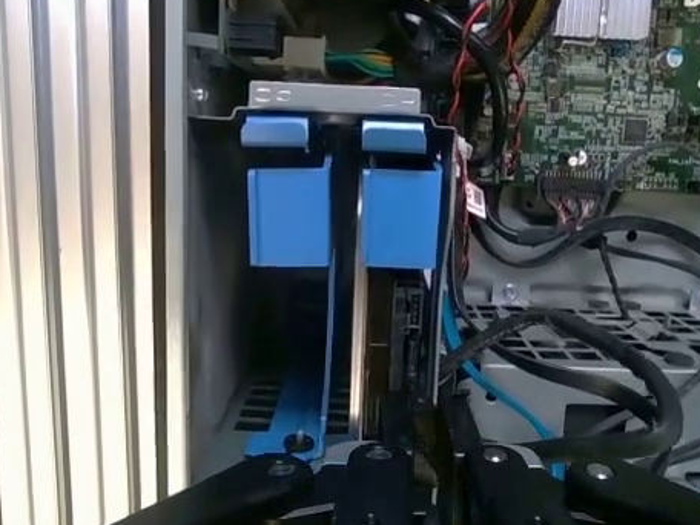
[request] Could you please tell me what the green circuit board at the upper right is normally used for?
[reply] It normally connects a computer's electronic components so they can work together.
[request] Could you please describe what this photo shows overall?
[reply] The photo looks down into an open computer case. A metal bay with bright blue plastic parts sits near the middle, with a green circuit board and many cables to its right and ribbed, pale metal along the left. Black gripper parts reach in from the bottom edge.
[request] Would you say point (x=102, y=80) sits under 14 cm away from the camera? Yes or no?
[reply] no
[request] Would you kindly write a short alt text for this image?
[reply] A black robotic gripper at the bottom of the view reaches toward blue drive-bay parts inside an open computer.
